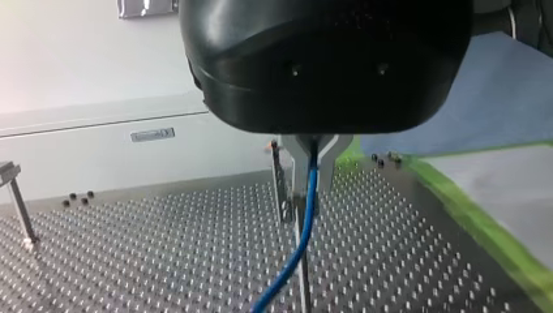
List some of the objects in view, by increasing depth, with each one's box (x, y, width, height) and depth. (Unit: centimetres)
metal rod: [293, 197, 17, 116], 29.4 cm
green tape: [404, 156, 149, 157], 37.3 cm
metal rod: [8, 179, 29, 65], 51.0 cm
blue sheet: [361, 33, 192, 122], 91.2 cm

